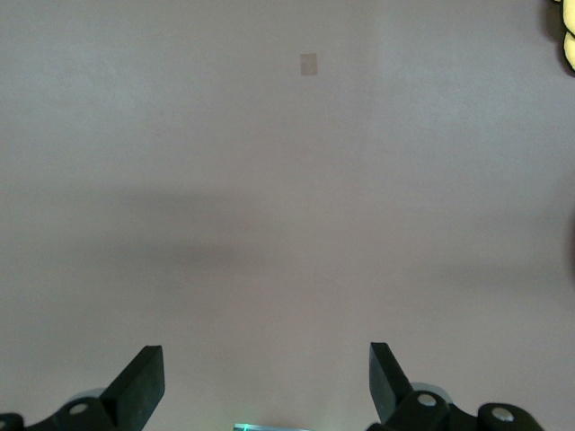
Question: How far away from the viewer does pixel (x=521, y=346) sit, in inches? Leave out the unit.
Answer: 22.9

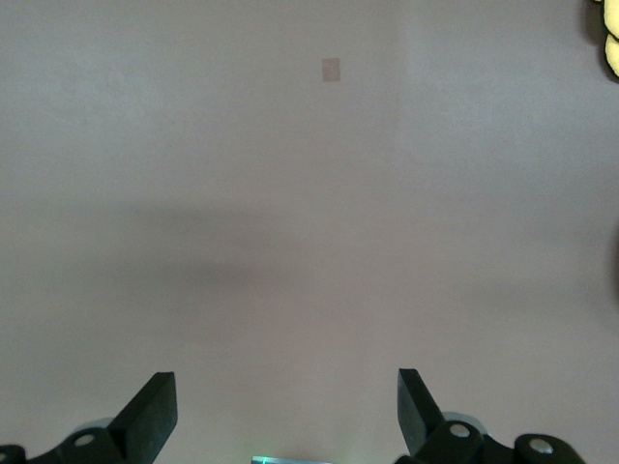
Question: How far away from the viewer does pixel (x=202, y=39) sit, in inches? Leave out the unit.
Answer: 19.8

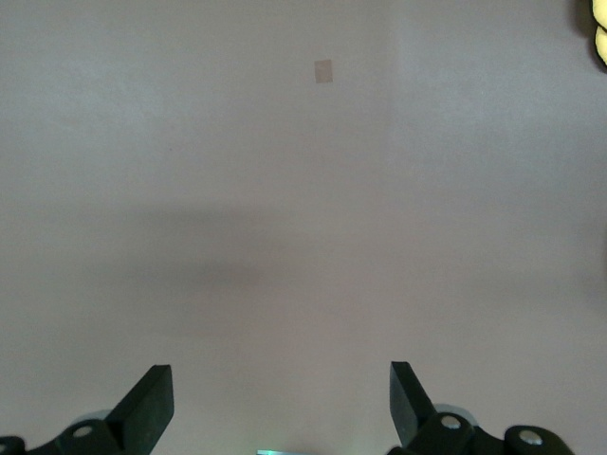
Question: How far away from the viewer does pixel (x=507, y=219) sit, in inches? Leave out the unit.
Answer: 20.9

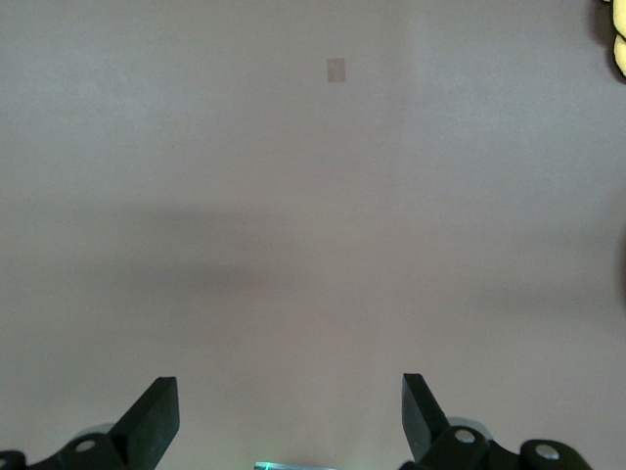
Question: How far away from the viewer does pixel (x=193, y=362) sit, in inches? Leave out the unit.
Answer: 24.2

